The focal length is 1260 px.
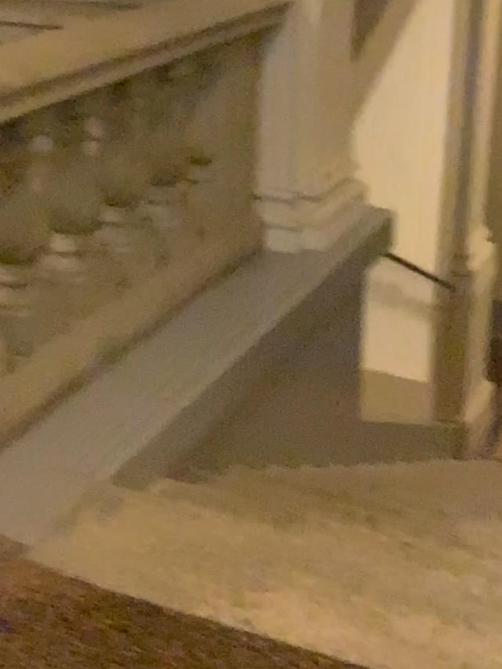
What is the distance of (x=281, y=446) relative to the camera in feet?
14.9

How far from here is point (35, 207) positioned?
3194mm

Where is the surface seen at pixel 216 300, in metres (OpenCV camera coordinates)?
(-0.11, -0.11, 3.99)

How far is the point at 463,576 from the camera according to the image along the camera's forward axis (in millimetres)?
2786

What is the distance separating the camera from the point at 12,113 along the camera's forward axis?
115 inches

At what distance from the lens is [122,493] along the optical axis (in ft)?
9.47

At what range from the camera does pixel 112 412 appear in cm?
325

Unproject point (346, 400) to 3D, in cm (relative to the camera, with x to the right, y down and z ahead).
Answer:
(36, 24, 484)

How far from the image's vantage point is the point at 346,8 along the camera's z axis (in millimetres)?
4404

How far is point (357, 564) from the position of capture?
2657 millimetres

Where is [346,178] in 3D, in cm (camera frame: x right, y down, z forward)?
(35, -58, 468)

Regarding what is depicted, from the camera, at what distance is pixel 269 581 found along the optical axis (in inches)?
99.6
